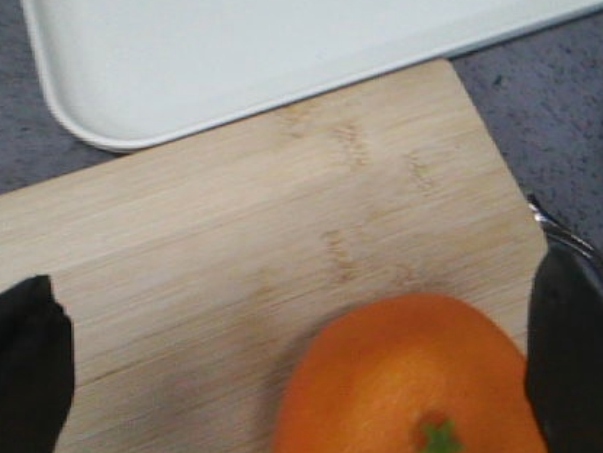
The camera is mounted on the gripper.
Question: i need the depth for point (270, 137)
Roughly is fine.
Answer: Approximately 10 inches.

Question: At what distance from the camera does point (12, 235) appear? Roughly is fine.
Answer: Approximately 9 inches.

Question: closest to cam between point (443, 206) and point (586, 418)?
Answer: Point (586, 418).

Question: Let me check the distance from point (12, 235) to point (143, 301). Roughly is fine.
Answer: Approximately 2 inches.

